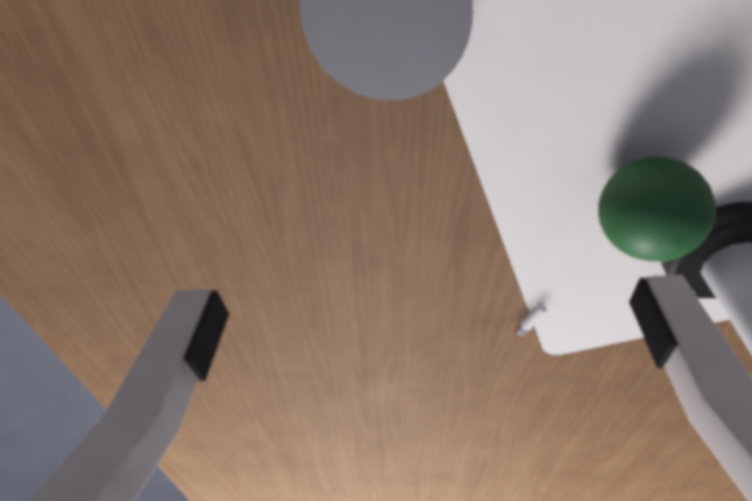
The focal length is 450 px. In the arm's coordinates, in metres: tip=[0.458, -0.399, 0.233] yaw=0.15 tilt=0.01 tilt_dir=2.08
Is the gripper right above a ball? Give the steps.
Ball: pixel (657, 209)
Where the gripper would land: (420, 32)
Offset right in the image ≈ 0.132 m
Offset up in the image ≈ -0.085 m
Image right, in the arm's axes = (cos(yaw), sin(yaw)) = (cos(0.15), sin(0.15)) = (0.989, 0.149)
Image up, in the arm's axes = (-sin(yaw), cos(yaw)) = (-0.149, 0.989)
Move = offset right × image right + offset up × image up = 0.132 × (0.989, 0.149) + (-0.085) × (-0.149, 0.989) = (0.143, -0.064) m
Target = tip + move = (0.458, -0.399) + (0.143, -0.064) = (0.601, -0.463) m
Distance to move = √(0.143² + (-0.064)²) = 0.157 m
Lined up (within 0.02 m)? 0.157 ≥ 0.02, so no
